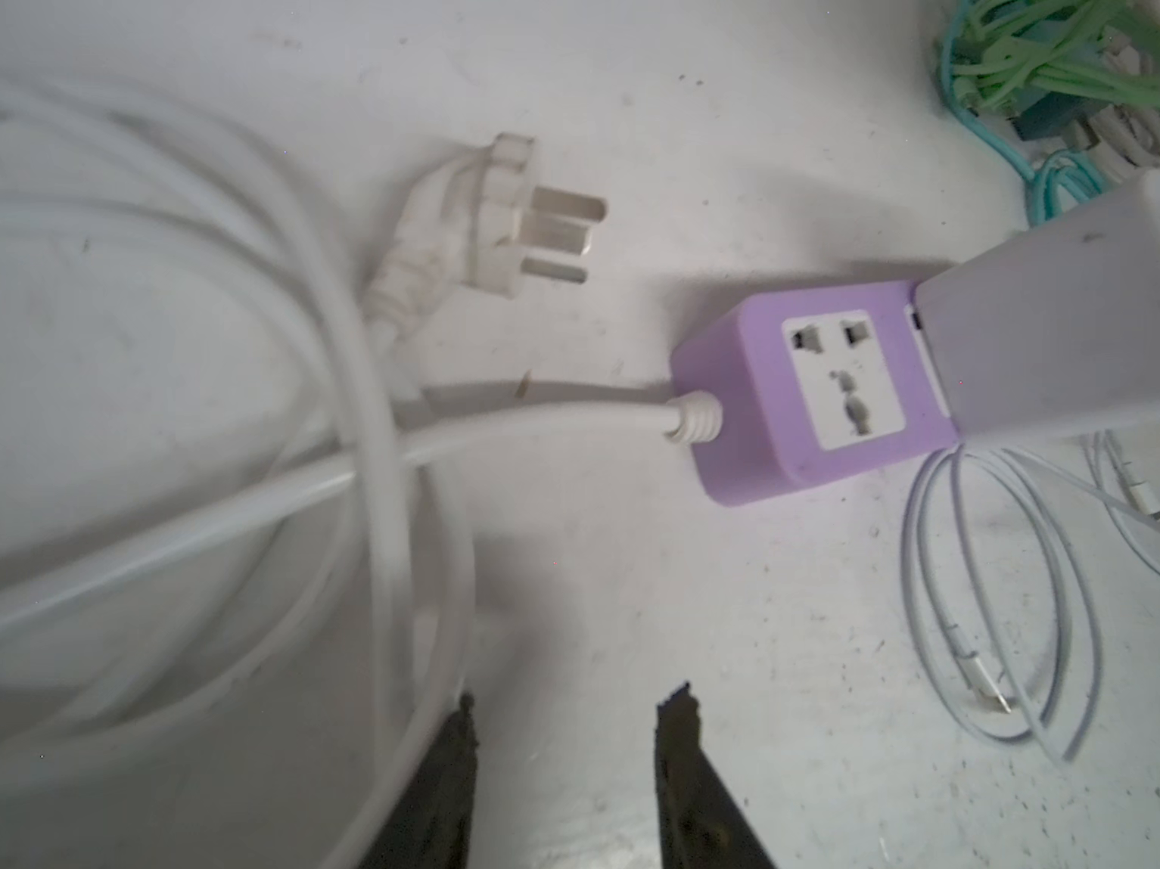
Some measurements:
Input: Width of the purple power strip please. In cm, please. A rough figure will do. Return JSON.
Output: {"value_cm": 5}
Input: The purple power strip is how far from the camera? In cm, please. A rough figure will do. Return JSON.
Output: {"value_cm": 12}
